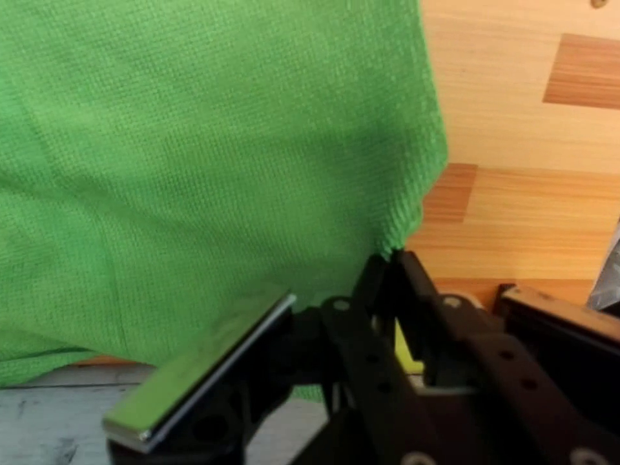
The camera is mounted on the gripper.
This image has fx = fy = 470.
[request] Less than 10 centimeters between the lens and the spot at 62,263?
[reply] No
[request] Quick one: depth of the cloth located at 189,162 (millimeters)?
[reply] That's 189 millimeters.
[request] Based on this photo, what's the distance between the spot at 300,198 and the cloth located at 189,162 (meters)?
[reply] It's about 0.047 meters.
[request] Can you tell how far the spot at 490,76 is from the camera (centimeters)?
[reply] About 21.0 centimeters.
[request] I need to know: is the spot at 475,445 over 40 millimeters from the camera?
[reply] Yes
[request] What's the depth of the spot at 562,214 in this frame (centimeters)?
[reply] The depth is 24.6 centimeters.
